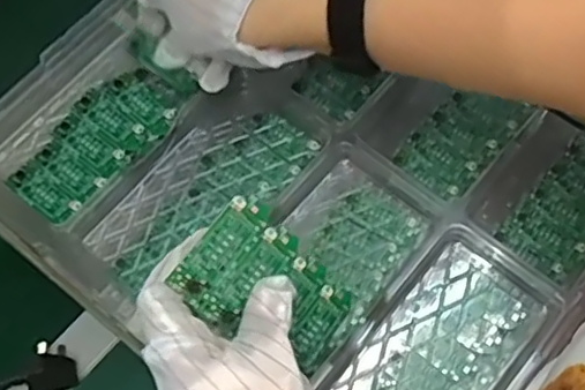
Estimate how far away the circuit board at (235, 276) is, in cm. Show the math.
Opposite edges: (202, 237), (335, 347)
Real span ≈ 8.7 cm
Span in the image = √((335 − 202)² + (347 − 237)²) = 173 px
Focal length ≈ 680 px
Distance = focal length × real span / span in the image = 680 × 8.7 / 173 = 34.2 cm
